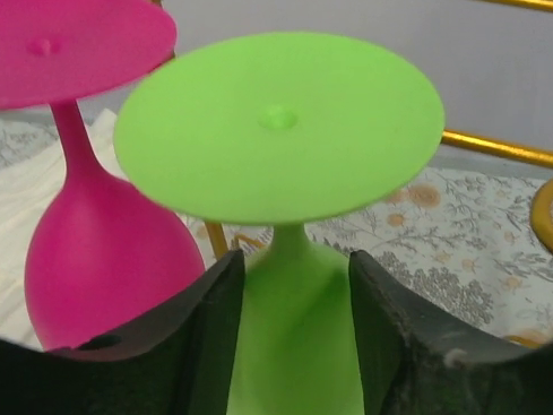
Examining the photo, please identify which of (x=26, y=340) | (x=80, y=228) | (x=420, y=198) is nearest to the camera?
(x=80, y=228)

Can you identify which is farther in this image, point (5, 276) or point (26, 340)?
point (5, 276)

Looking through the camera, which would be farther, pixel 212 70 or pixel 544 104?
pixel 544 104

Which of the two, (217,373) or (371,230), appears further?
(371,230)

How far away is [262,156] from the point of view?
3.64 inches

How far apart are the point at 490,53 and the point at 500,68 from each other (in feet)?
0.079

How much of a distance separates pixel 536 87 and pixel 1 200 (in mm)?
625

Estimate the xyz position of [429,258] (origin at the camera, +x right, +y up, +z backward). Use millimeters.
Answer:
(166, -55, -474)

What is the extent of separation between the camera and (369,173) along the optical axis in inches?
3.42

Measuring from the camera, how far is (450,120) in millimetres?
562

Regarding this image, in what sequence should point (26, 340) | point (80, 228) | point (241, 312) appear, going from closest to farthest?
1. point (241, 312)
2. point (80, 228)
3. point (26, 340)

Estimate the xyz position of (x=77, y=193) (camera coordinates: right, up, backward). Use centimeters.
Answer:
(-7.2, 0.5, -16.3)

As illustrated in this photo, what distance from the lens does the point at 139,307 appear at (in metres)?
0.176

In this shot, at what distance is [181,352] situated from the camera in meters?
0.080

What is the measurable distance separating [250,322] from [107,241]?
6.5 cm

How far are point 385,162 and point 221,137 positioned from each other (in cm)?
3.6

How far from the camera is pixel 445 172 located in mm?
561

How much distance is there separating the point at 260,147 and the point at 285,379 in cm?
8.3

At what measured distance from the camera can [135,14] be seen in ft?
0.451

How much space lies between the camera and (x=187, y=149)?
9.5 centimetres

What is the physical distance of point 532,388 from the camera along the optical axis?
4.1 centimetres

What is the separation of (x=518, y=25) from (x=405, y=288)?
467mm

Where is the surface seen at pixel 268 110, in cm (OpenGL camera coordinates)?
(-0.2, 2.2, -10.2)
